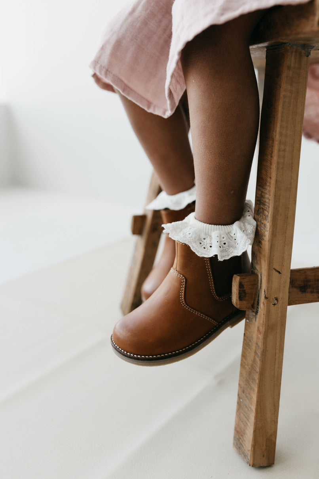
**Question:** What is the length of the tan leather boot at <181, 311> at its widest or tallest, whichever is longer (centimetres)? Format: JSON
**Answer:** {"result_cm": 17.2}

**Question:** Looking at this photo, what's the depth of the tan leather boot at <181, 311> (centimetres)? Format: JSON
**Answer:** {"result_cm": 69.4}

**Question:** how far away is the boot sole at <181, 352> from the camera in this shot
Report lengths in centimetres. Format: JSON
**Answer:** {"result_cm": 69.4}

